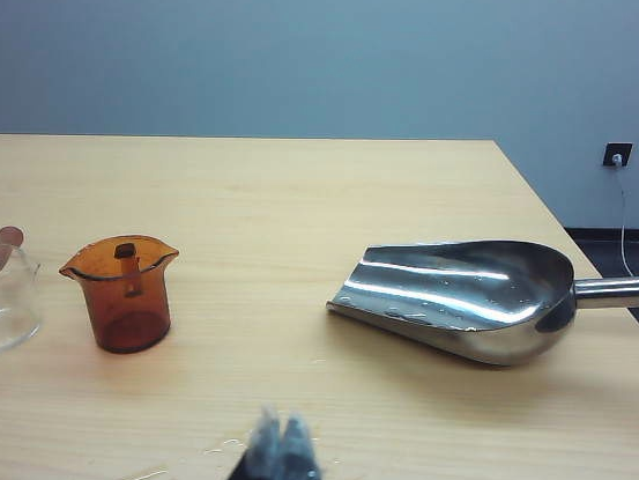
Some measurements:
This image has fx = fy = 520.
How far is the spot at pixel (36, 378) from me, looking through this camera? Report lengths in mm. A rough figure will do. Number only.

339

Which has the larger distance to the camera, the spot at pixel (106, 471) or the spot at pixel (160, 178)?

spot at pixel (160, 178)

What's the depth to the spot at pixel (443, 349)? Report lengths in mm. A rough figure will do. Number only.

343

